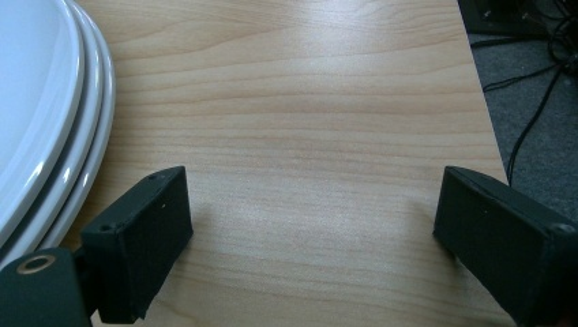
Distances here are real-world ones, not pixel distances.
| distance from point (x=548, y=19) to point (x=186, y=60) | 68.5 inches |
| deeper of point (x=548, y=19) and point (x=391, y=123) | Point (x=548, y=19) |
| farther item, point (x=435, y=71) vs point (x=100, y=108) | Point (x=435, y=71) |
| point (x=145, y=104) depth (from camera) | 5.0 inches |
